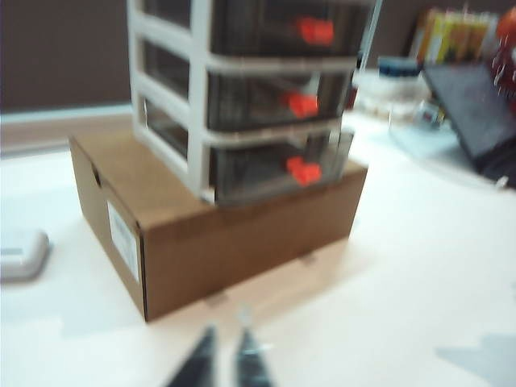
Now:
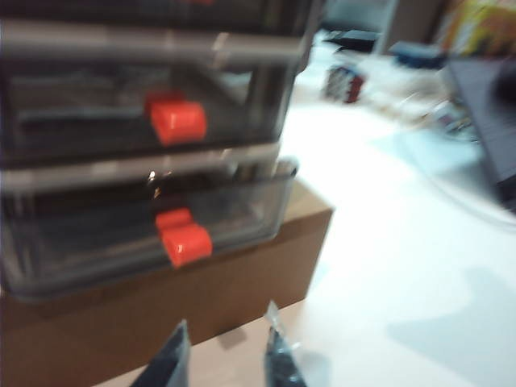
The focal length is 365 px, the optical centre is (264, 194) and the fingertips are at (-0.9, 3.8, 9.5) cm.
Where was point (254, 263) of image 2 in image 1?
[323, 203]
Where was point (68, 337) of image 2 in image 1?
[232, 242]
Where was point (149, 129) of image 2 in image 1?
[285, 111]
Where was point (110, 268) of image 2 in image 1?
[264, 191]
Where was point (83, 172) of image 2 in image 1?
[258, 134]
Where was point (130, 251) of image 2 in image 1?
[272, 182]
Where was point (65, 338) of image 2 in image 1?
[230, 242]
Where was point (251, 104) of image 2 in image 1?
[320, 100]
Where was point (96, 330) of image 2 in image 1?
[244, 240]
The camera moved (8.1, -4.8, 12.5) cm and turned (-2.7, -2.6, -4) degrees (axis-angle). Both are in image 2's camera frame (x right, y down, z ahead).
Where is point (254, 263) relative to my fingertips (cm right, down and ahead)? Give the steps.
In image 1: (323, 203)
Lens distortion: small
Without the rotation = (323, 203) rotated by (2.7, 2.6, 4) degrees = (340, 191)
Parallax in x = 340 − 254 = 86 px
Pixels from centre = 340 − 264 = 76 px
Depth = (focal length × move right − pixels from centre × move ahead) ÷ parallax = (365 × 8.1 − 76 × 12.5) ÷ 86 = (2956.5 − 950) ÷ 86 = 2006.5 ÷ 86 = 23.3 cm
Right of the camera = (x − centre x) × depth ÷ focal length = (254 − 264) × 23.3 ÷ 365 = -0.6 cm
Down from the camera = (y − centre y) × depth ÷ focal length = (263 − 194) × 23.3 ÷ 365 = 4.4 cm
From the fingertips = (right, down, depth) − fingertips = (-0.6, 4.4, 23.3) − (-0.9, 3.8, 9.5) = (0.3, 0.6, 13.8) cm
Would the fingertips close on that exact spot? no
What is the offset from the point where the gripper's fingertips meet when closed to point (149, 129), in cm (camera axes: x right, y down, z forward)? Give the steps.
In image 1: (285, 111)
Lens distortion: small
Without the rotation = (285, 111) rotated by (2.7, 2.6, 4) degrees = (308, 95)
Parallax in x = 308 − 149 = 159 px
Pixels from centre = 308 − 264 = 44 px
Depth = (focal length × move right − pixels from centre × move ahead) ÷ parallax = (365 × 8.1 − 44 × 12.5) ÷ 159 = (2956.5 − 550) ÷ 159 = 2406.5 ÷ 159 = 15.1 cm
Right of the camera = (x − centre x) × depth ÷ focal length = (149 − 264) × 15.1 ÷ 365 = -4.8 cm
Down from the camera = (y − centre y) × depth ÷ focal length = (129 − 194) × 15.1 ÷ 365 = -2.7 cm
From the fingertips = (right, down, depth) − fingertips = (-4.8, -2.7, 15.1) − (-0.9, 3.8, 9.5) = (-3.9, -6.5, 5.6) cm
Would the fingertips close on that exact spot? no
